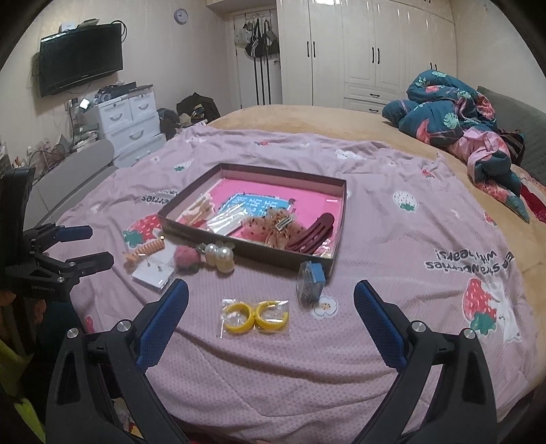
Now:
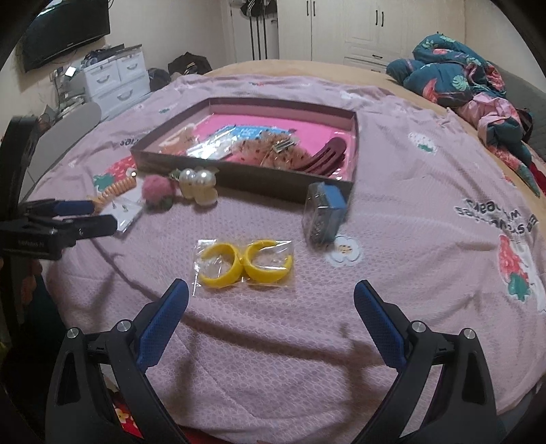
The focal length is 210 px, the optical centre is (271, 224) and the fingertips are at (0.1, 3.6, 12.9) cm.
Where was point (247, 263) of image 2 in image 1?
[257, 317]
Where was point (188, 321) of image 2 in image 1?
[217, 353]
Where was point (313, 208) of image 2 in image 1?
[303, 279]
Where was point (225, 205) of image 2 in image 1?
[240, 272]
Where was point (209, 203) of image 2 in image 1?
[228, 271]
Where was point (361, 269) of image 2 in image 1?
[336, 320]
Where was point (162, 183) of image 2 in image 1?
[191, 254]
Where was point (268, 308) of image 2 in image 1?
[271, 346]
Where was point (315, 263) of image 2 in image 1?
[304, 316]
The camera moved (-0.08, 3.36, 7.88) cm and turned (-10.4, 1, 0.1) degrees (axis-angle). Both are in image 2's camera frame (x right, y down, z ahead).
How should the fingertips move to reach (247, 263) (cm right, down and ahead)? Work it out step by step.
Same point in image 1: (257, 317)
Lens distortion: too large to triangulate
Estimated depth ≈ 14.8 cm
Right of the camera = (x - centre x) * depth / focal length = (247 - 271) * 14.8 / 210 = -1.7 cm
Down from the camera = (y - centre y) * depth / focal length = (263 - 224) * 14.8 / 210 = 2.7 cm
From the fingertips = (right, down, depth) - fingertips = (-1.7, 2.7, 14.8) - (0.1, 3.6, 12.9) = (-1.8, -0.9, 1.9) cm
Between the fingers? no
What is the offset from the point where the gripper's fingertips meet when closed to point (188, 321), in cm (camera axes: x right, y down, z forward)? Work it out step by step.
Same point in image 1: (217, 353)
Lens distortion: noticeable, but triangulation still works here
With the camera's turn undone = (217, 353) rotated by (10.4, -1, -0.1) degrees = (218, 306)
Disparity in x = 218 - 188 = 30 px
Pixels from centre = 218 - 271 = -53 px
Depth = (focal length * move right - pixels from centre * move ahead) / disparity = (210 * (-0.08) - (-53) * 7.88) / 30 = (-16.8 - (-417.64)) / 30 = 400.84 / 30 = 13.4 cm
Right of the camera ≈ -6.1 cm
Down from the camera ≈ 7.1 cm
From the fingertips = (right, down, depth) - fingertips = (-6.1, 7.1, 13.4) - (0.1, 3.6, 12.9) = (-6.2, 3.5, 0.5) cm
Between the fingers? no
